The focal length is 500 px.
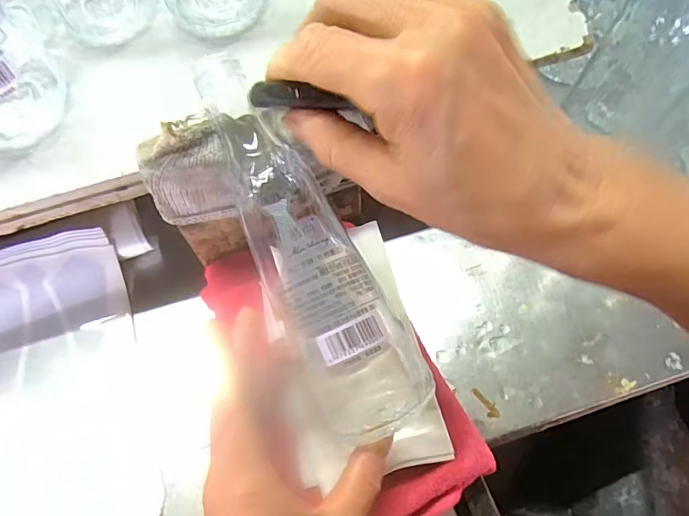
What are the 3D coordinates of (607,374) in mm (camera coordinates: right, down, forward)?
(181, 80, 352)

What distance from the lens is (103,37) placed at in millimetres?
333

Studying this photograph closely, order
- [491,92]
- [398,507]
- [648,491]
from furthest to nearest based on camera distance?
1. [648,491]
2. [398,507]
3. [491,92]

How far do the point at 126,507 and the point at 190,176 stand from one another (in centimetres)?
22.1

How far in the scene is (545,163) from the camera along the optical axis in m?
0.168

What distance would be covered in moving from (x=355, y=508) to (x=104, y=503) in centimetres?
18.9

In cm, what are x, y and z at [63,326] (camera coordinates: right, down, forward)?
(-21.5, 5.2, 37.9)

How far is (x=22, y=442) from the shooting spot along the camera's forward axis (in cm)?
34.1

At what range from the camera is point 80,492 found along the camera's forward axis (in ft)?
1.085

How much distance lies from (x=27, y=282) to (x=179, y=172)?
0.200 meters

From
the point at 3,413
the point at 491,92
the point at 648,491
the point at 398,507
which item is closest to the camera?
the point at 491,92

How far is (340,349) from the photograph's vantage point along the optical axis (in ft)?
0.790

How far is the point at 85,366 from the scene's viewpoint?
0.361 metres

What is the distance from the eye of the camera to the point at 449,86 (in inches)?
6.03

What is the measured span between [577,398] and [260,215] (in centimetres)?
24.6

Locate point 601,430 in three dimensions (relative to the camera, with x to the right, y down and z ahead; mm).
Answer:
(220, 147, 439)

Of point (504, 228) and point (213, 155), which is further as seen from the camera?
point (213, 155)

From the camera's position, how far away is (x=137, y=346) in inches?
14.54

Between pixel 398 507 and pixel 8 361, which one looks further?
pixel 8 361

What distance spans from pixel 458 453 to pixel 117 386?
23.9 cm

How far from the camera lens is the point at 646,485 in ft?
1.382

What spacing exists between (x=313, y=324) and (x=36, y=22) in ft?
0.928

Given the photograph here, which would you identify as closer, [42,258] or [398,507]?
[398,507]
